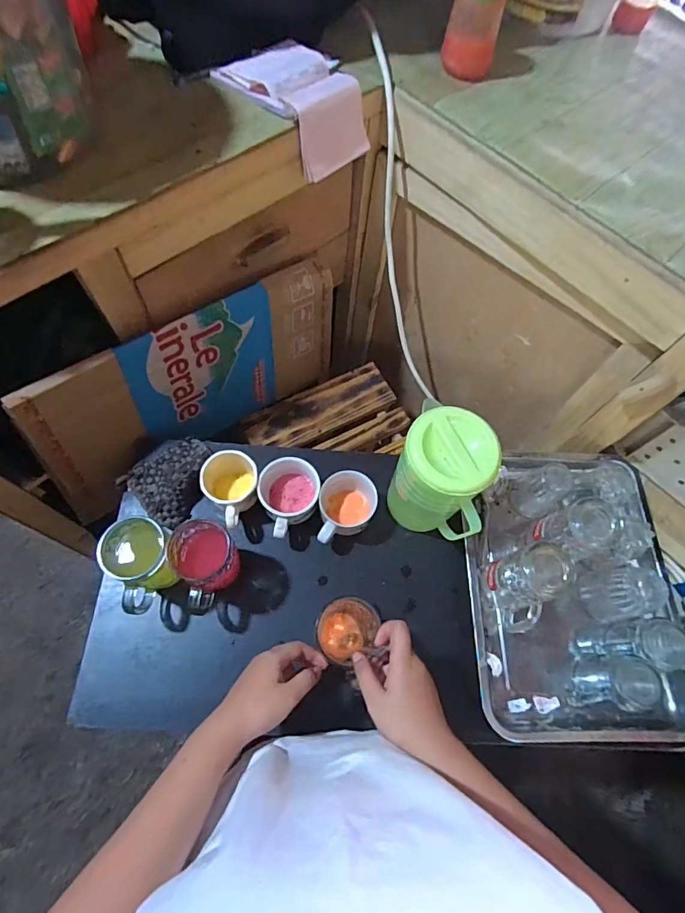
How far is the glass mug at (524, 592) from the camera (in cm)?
60.2
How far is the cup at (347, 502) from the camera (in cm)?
66.0
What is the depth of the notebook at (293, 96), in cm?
63.6
